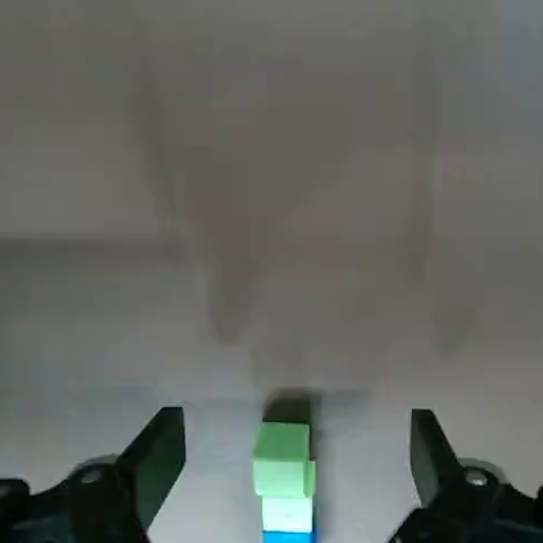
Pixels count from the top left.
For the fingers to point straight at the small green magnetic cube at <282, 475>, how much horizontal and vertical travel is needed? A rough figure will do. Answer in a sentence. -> The move is 7 millimeters to the left and 22 millimeters down.
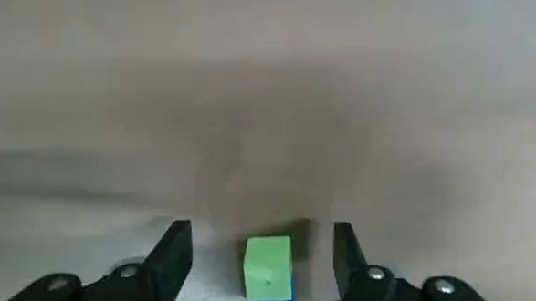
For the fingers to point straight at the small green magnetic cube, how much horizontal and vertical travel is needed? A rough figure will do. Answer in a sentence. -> The move is 2 millimeters to the right and 5 millimeters down.
